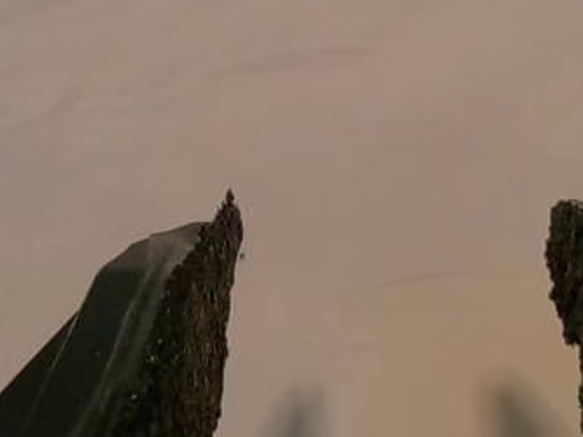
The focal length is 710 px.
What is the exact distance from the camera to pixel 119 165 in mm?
272

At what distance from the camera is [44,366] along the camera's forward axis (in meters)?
0.070

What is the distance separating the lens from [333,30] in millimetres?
291

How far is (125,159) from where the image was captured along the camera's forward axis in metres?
0.274

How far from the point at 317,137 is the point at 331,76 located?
33mm

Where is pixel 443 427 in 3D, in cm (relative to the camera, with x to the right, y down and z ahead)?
(3.8, 5.2, 17.9)

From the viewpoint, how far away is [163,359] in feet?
0.234

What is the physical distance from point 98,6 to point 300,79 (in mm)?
133

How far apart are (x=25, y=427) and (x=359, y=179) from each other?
0.180 metres

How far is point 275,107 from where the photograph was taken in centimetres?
27.1

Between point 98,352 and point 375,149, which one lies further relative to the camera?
point 375,149

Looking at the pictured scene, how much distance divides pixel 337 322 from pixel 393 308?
16 mm

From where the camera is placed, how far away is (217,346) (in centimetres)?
9.5

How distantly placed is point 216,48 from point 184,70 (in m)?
0.017

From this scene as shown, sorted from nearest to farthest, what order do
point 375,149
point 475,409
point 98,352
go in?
point 98,352 < point 475,409 < point 375,149

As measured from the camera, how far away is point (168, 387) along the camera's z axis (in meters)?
0.073

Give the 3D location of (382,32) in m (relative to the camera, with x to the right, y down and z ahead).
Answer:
(0.036, -0.075, 0.282)

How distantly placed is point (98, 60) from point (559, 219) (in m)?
0.258

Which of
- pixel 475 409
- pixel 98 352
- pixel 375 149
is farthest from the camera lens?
pixel 375 149

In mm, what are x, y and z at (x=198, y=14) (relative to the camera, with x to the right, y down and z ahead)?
(-43, -93, 324)

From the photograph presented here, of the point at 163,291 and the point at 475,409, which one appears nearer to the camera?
the point at 163,291

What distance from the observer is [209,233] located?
9.2 cm
